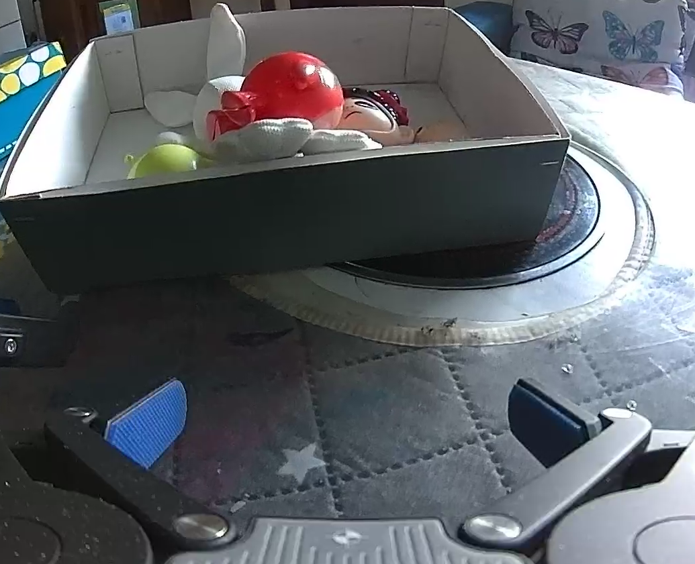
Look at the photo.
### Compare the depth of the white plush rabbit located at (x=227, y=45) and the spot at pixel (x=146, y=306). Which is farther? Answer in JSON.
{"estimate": "white plush rabbit located at (x=227, y=45)"}

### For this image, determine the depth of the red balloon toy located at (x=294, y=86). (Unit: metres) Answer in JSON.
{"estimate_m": 0.196}

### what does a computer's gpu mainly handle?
graphics and parallel calculations

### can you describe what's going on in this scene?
a two-fingered gripper is facing an open box with a few toys inside, including something shiny and red. the box sits partly over a round mat on a grey quilted cover, and there's a cushion with a butterfly print in the background.

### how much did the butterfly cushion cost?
i can't tell its price from a photo.

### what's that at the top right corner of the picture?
it's a pale cushion printed with colourful butterflies.

